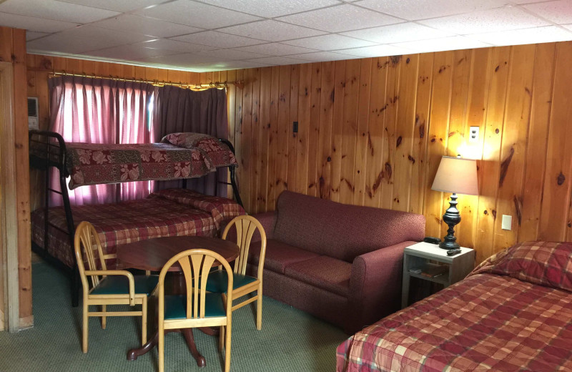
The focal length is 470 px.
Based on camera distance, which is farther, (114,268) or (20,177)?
(114,268)

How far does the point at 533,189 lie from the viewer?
3293 millimetres

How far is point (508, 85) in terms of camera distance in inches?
132

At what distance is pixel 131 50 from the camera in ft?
13.5

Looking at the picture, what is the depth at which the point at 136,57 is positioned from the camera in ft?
15.0

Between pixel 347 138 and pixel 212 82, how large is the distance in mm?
2216

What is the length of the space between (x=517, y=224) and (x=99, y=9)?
306 cm

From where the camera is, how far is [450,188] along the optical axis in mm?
3371

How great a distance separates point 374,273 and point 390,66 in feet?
5.86

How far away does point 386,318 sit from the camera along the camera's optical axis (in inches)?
91.5

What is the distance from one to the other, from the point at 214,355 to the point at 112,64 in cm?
365

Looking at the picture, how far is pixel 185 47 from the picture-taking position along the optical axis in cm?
388

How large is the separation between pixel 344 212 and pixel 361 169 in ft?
1.38

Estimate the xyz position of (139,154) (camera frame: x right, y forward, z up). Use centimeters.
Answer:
(-141, 454, 30)

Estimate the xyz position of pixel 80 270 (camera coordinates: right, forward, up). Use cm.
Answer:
(-127, 291, -52)

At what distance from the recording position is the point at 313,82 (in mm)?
4645

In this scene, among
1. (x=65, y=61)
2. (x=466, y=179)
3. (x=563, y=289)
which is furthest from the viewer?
(x=65, y=61)

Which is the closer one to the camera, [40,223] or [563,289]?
[563,289]

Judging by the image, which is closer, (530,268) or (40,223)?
(530,268)

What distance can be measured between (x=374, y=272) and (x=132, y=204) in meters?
2.95

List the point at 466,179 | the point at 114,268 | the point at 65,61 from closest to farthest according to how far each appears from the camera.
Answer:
the point at 466,179 < the point at 114,268 < the point at 65,61

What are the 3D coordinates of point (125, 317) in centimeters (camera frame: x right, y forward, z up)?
(-123, 361, -101)

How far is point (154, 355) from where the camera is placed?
3043 mm
